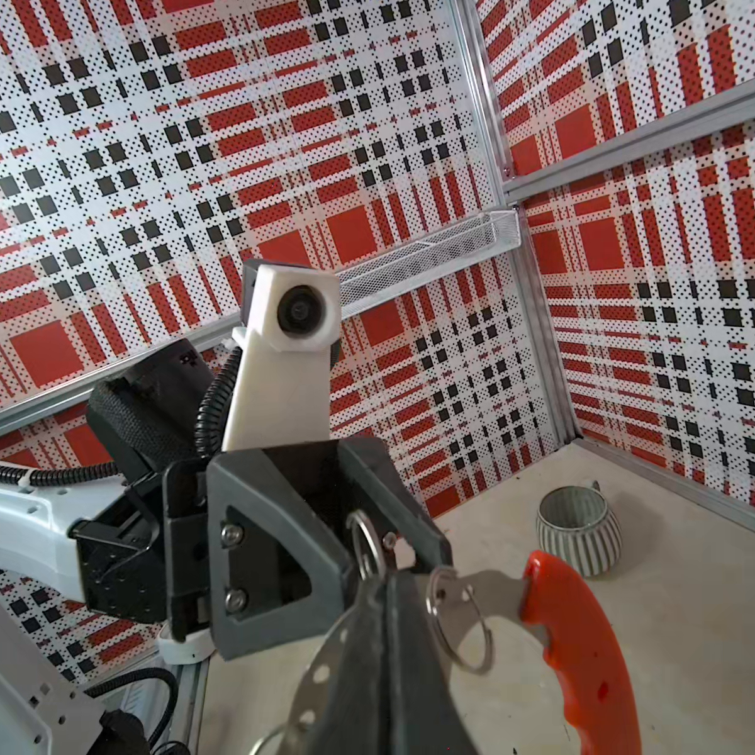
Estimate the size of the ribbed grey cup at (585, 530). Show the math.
Real size ≈ 9.7 cm
Opposite edges: (538, 541), (618, 523)
Apparent size = √((618 - 538)² + (541 - 523)²) = 82 px
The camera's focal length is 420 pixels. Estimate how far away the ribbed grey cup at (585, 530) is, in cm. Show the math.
Depth = focal length · real size / apparent size = 420 · 9.7 / 82 = 49.7 cm
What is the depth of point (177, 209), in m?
0.62
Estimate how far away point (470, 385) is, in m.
0.81
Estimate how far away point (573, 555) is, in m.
0.52
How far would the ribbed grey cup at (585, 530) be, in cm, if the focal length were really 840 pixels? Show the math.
Depth = focal length · real size / apparent size = 840 · 9.7 / 82 = 99.4 cm
